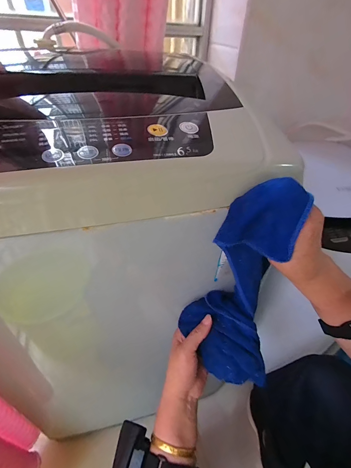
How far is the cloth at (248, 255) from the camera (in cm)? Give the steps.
Opposite edges: (278, 177), (222, 381)
True size ≈ 27.7 cm
Size in pixels = √((278 - 222)² + (381 - 177)²) = 212 px
Focal length ≈ 250 px
Distance = focal length · true size / size in pixels = 250 · 27.7 / 212 = 32.7 cm
